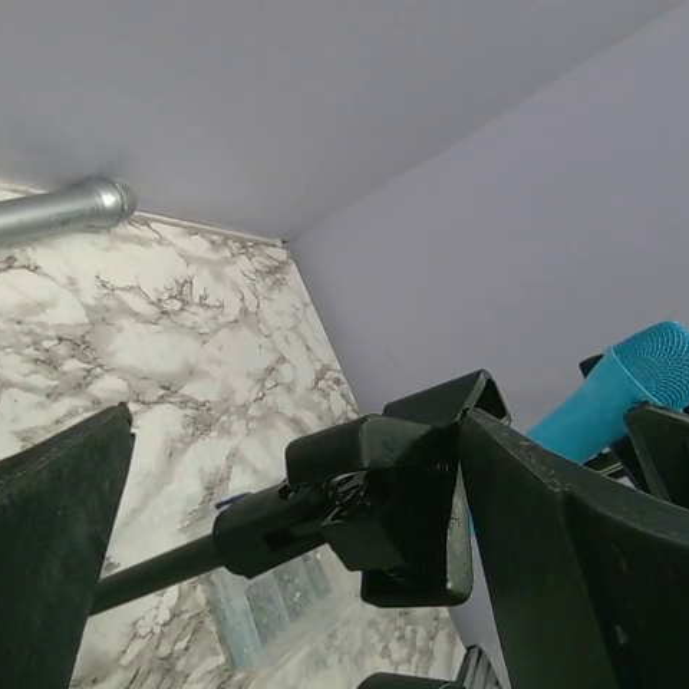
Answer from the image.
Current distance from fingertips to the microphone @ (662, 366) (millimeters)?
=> ~230 millimeters.
